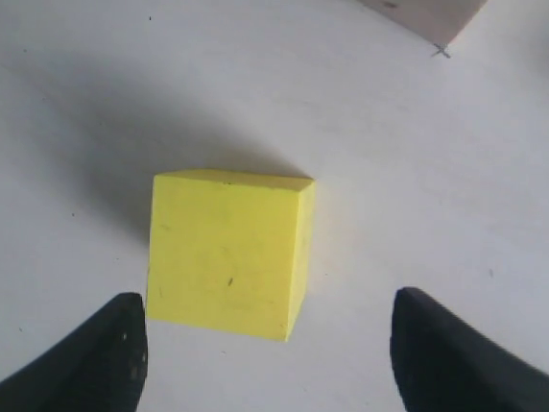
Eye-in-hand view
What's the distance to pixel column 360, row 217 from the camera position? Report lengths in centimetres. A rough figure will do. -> Around 24 centimetres.
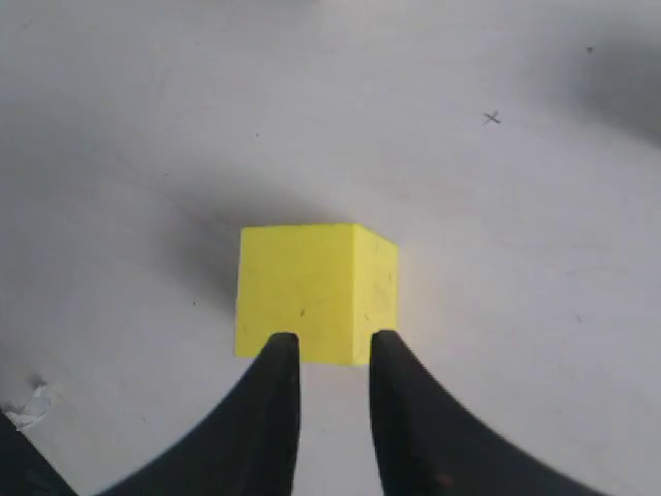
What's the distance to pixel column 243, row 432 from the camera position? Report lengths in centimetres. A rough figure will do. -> Around 8 centimetres.
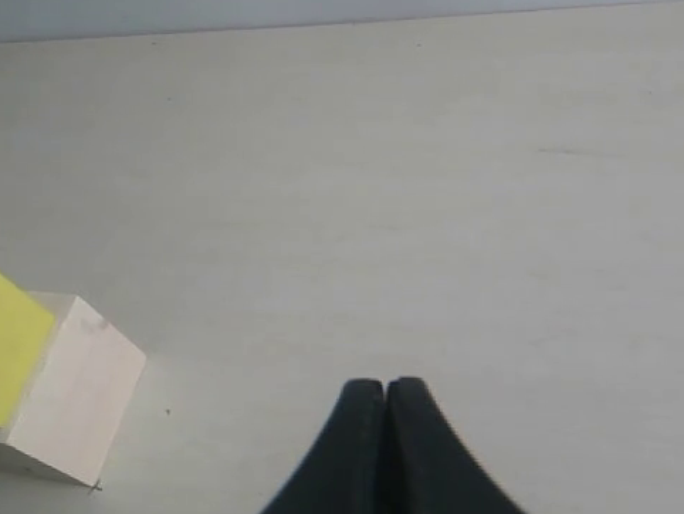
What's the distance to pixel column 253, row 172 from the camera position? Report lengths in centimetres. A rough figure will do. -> Around 51 centimetres.
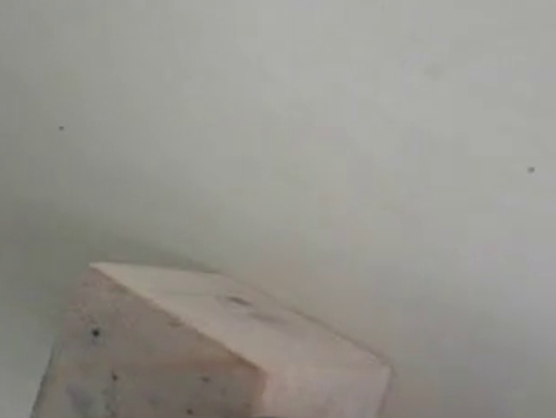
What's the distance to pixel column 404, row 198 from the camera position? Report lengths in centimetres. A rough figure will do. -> Around 16 centimetres.
